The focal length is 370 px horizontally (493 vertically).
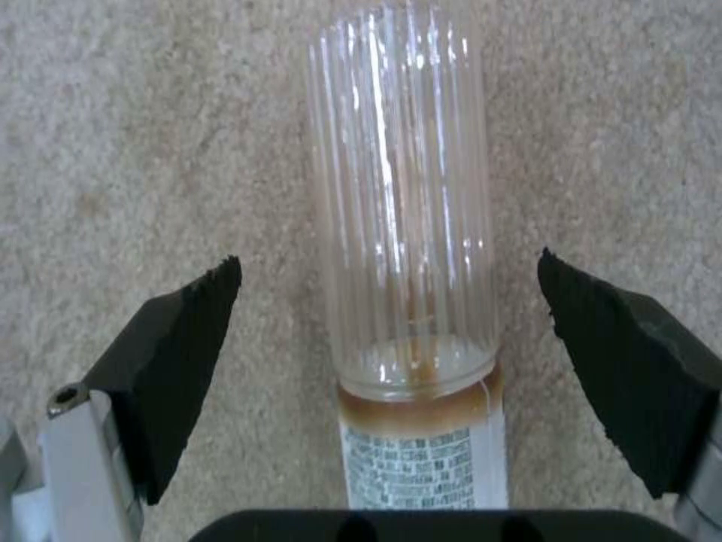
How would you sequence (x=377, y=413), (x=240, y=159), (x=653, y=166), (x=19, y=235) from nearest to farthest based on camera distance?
(x=377, y=413) < (x=653, y=166) < (x=240, y=159) < (x=19, y=235)

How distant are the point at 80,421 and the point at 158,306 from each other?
3.1 centimetres

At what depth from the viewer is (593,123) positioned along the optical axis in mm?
125

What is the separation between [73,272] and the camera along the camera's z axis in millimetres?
173

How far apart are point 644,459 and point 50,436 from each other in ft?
0.39

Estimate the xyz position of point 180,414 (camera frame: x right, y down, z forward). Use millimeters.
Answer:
(-44, 25, 88)

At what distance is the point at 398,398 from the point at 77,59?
6.90 inches

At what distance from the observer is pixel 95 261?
0.557 feet

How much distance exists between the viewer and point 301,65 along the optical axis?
0.464 ft

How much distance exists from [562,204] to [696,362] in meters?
0.07

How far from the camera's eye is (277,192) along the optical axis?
14.9 cm

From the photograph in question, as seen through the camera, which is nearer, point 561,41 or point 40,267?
point 561,41

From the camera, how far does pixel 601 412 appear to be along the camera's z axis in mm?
95

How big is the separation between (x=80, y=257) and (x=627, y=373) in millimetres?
214

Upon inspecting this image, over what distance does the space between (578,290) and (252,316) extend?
0.401ft

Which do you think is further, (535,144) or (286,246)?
(286,246)

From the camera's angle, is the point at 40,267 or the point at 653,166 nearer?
the point at 653,166

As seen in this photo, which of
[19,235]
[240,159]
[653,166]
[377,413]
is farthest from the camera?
[19,235]

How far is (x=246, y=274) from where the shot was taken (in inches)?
6.15

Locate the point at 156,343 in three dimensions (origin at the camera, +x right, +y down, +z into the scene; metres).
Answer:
(-0.046, 0.012, 0.081)

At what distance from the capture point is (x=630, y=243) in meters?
0.13

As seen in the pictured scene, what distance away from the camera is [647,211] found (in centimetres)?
12.5

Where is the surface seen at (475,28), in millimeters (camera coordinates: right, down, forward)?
(40, -64, 128)
